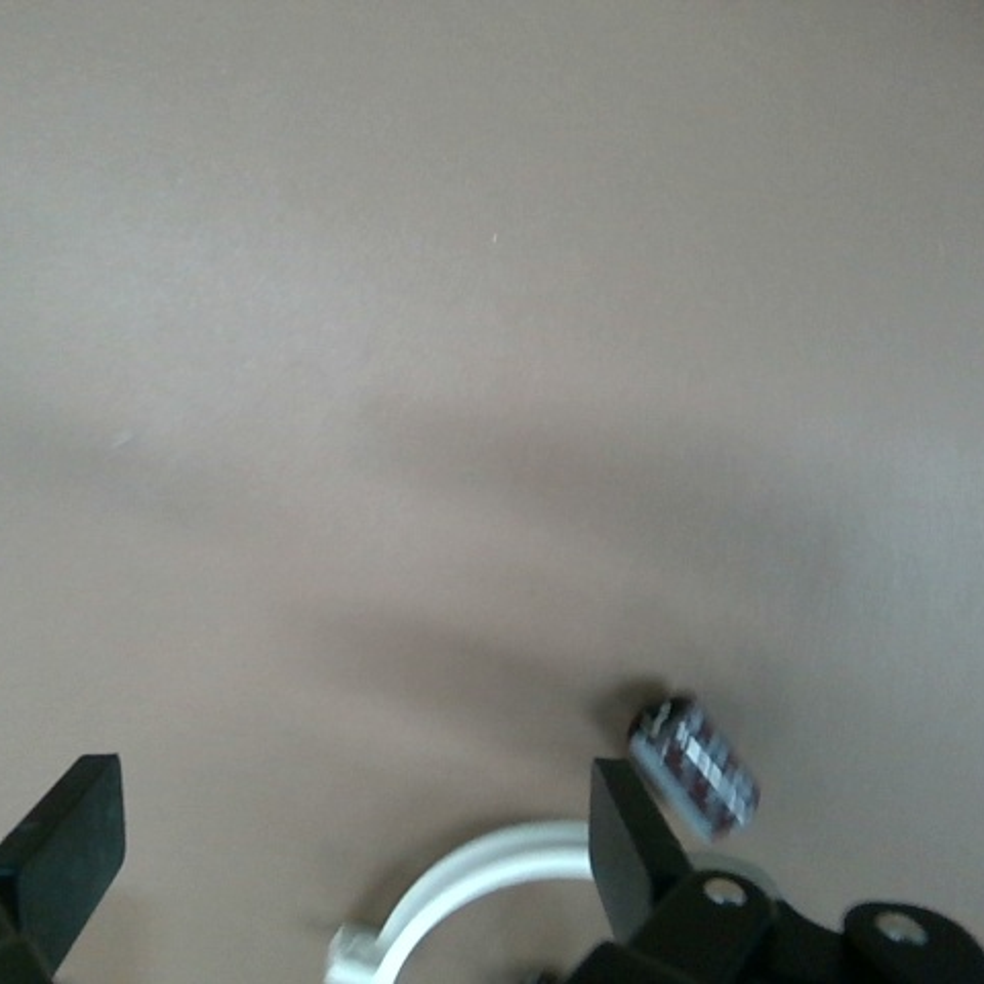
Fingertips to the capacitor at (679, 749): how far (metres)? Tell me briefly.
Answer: Close to 0.180 m.
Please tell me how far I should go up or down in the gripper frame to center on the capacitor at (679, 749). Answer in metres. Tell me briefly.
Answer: Go 0.044 m down.
